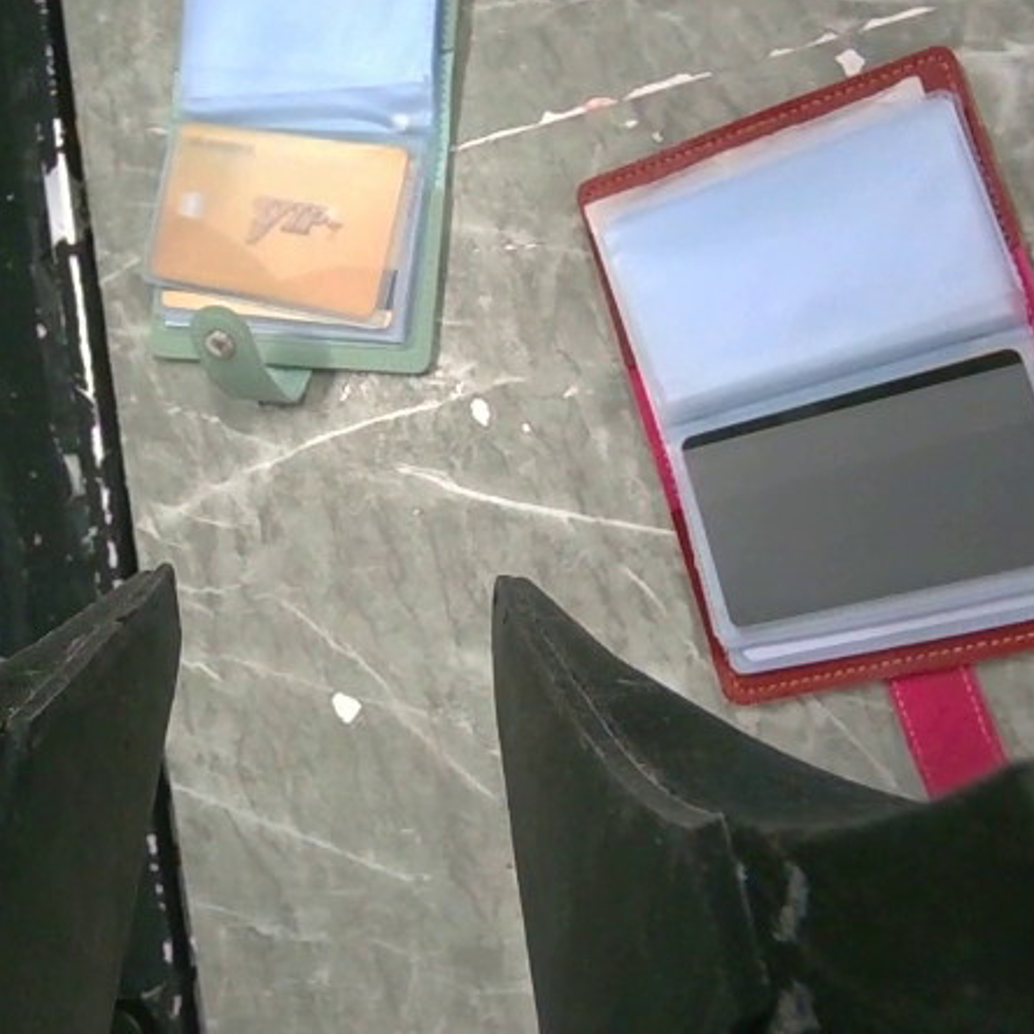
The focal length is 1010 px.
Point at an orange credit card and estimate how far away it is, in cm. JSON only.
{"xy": [285, 201], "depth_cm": 33.2}
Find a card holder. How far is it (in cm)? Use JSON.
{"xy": [902, 543], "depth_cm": 25.9}
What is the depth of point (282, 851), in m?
0.342
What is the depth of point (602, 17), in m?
0.304
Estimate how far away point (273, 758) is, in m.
0.343
